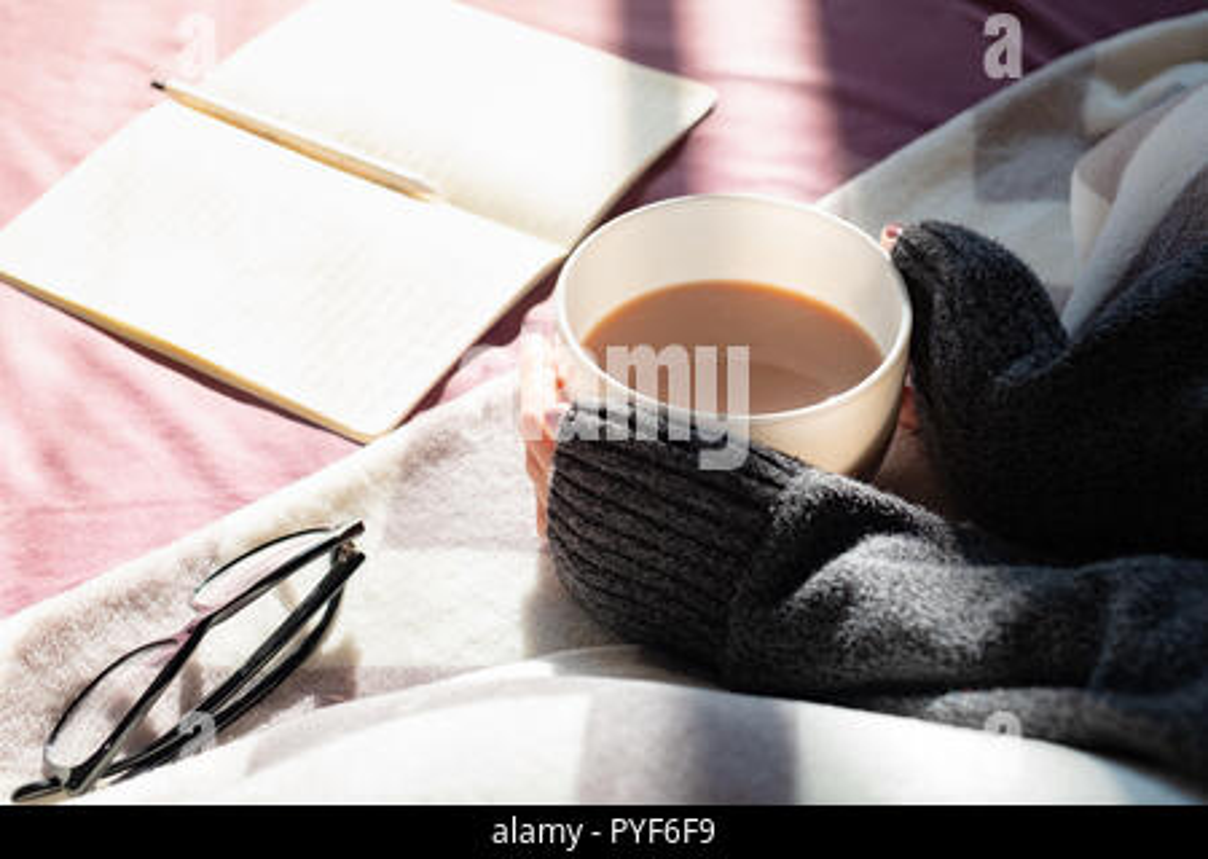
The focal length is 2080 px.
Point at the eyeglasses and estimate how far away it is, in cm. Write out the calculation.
Position in the image: (167, 659)
Edges: (14, 801), (363, 530)
Size in the image = √((363 - 14)² + (801 - 530)²) = 442 px
Physical size ≈ 13.8 cm
Distance from the camera = focal length × physical size / size in the image = 2080 × 13.8 / 442 = 64.9 cm
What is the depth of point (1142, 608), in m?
0.542
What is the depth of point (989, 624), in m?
0.568
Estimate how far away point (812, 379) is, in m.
0.637
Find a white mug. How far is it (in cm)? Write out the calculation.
Position in the image: (766, 261)
Edges: (586, 240), (906, 369)
Size in the image = √((906 - 586)² + (369 - 240)²) = 345 px
Physical size ≈ 10.5 cm
Distance from the camera = focal length × physical size / size in the image = 2080 × 10.5 / 345 = 63.3 cm
